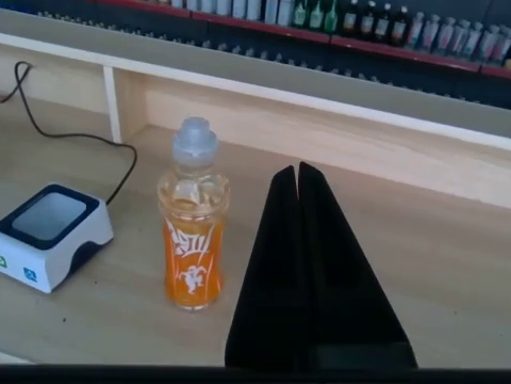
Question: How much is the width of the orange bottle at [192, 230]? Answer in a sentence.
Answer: The width of the orange bottle at [192, 230] is 5.7 cm.

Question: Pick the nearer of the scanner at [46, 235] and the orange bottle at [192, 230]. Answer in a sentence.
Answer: Of the scanner at [46, 235] and the orange bottle at [192, 230], the one in front from the camera's view is the orange bottle.

